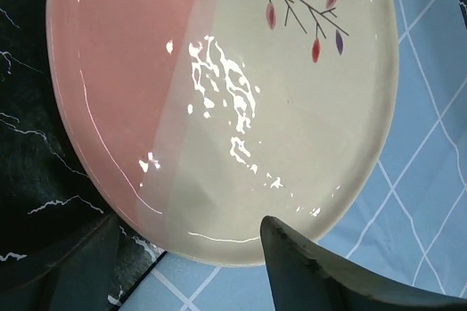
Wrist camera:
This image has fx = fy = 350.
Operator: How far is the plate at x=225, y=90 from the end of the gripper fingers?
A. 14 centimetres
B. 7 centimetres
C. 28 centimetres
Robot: B
